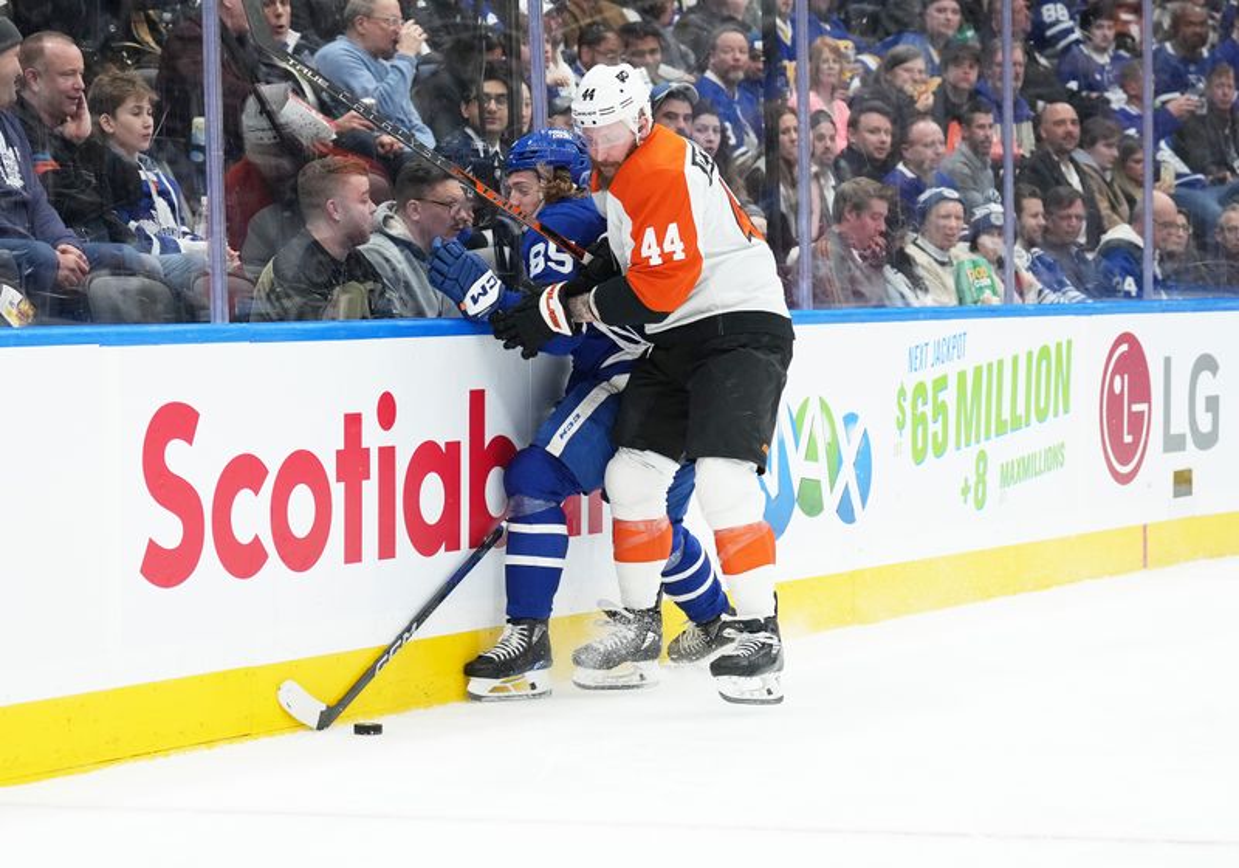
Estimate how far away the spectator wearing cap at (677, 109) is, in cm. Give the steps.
Edge pixels: (683, 82), (683, 135)
True size ≈ 13.9 cm
Size in the image = 135 - 82 = 53 px
Focal length ≈ 4050 px
Depth = focal length * true size / size in the image = 4050 * 13.9 / 53 = 1062.2 cm
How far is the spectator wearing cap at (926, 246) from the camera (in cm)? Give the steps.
Edge pixels: (939, 187), (918, 305)
True size ≈ 35.9 cm
Size in the image = sqrt((939 - 918)^2 + (305 - 187)^2) = 120 px
Depth = focal length * true size / size in the image = 4050 * 35.9 / 120 = 1211.6 cm
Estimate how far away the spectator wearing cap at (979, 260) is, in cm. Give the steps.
Edge pixels: (979, 206), (979, 305)
True size ≈ 30.4 cm
Size in the image = 305 - 206 = 99 px
Depth = focal length * true size / size in the image = 4050 * 30.4 / 99 = 1243.6 cm
